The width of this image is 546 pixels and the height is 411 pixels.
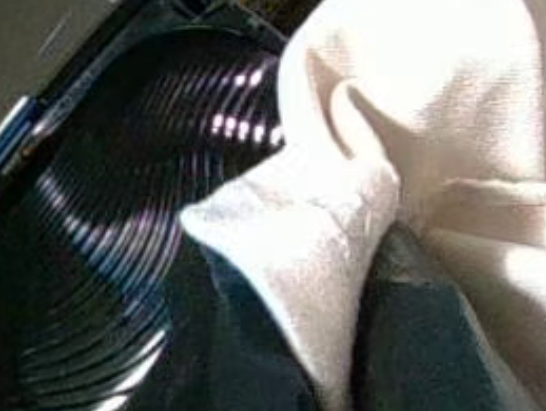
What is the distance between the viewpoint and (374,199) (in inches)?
3.23

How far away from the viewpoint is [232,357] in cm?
6.7

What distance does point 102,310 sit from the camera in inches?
30.58

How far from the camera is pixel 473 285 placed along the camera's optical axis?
0.297ft

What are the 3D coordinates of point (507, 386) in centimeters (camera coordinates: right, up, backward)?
(1.8, -1.4, -6.7)

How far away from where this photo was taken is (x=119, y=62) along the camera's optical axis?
0.77 m

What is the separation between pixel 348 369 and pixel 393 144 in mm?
37

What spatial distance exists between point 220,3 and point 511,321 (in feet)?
2.29

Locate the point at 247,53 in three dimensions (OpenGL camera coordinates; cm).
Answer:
(-2.3, 13.3, -74.2)

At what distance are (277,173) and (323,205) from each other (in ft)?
0.03

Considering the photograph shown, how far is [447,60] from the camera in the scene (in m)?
0.10

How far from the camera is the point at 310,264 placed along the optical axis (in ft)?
0.24

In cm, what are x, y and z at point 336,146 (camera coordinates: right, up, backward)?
(0.7, 0.6, -9.0)

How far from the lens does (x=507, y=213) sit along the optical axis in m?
0.10

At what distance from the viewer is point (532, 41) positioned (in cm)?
10.1

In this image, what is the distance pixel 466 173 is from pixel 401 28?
0.02m
